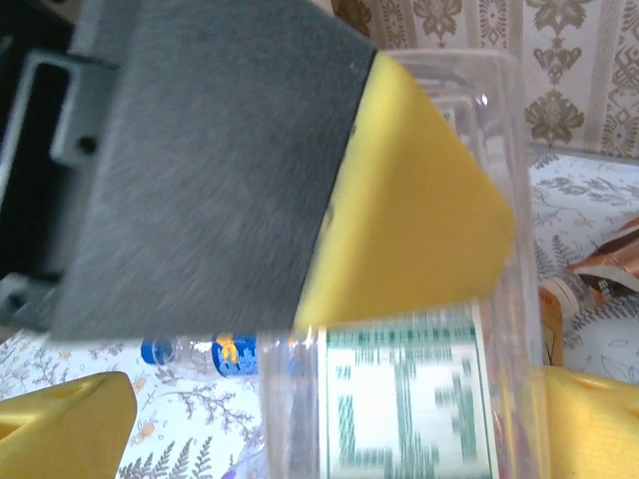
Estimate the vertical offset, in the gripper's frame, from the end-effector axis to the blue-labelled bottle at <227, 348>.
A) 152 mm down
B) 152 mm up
A
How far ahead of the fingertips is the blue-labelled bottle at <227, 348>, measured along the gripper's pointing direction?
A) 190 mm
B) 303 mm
A
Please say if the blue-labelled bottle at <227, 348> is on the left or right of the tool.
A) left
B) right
A
